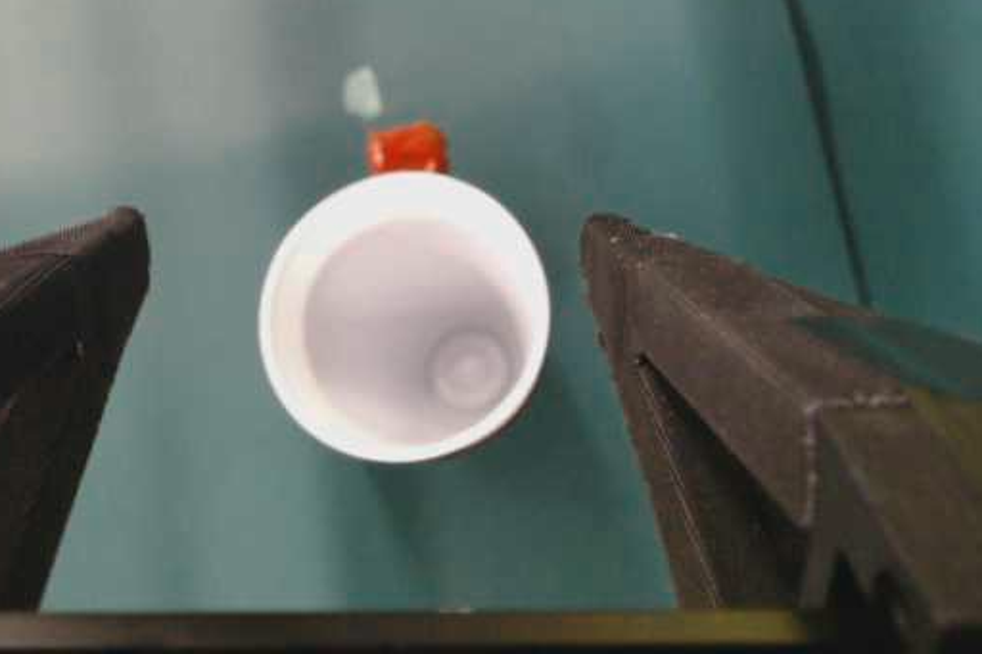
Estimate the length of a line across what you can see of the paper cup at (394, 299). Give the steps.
Real span: about 8.0 cm
Endpoints: (339, 190), (468, 447)
Span in the image = sqrt((468 - 339)^2 + (447 - 190)^2) = 288 px
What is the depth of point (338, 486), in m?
0.398
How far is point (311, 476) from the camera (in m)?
0.399
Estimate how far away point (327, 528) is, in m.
0.396
